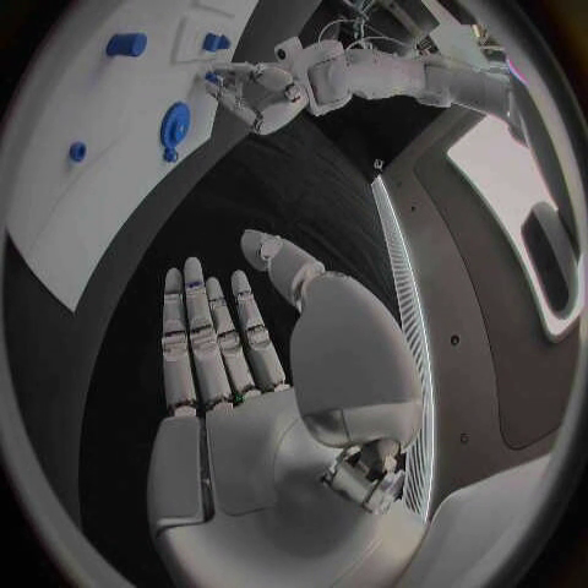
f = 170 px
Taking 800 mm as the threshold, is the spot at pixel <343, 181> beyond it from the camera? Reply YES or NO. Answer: YES
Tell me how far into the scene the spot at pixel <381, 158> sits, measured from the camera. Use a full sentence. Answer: The depth of the spot at pixel <381, 158> is 242.2 cm.
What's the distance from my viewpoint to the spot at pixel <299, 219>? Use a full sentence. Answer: Measured from the camera, the spot at pixel <299, 219> is 109.4 cm away.
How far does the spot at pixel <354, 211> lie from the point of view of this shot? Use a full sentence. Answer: In camera coordinates, the spot at pixel <354, 211> has a depth of 169.8 cm.
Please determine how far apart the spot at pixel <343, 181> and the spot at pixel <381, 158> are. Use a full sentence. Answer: The segment joining the spot at pixel <343, 181> and the spot at pixel <381, 158> has a length of 149.9 cm.
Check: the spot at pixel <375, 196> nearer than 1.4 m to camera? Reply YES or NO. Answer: NO
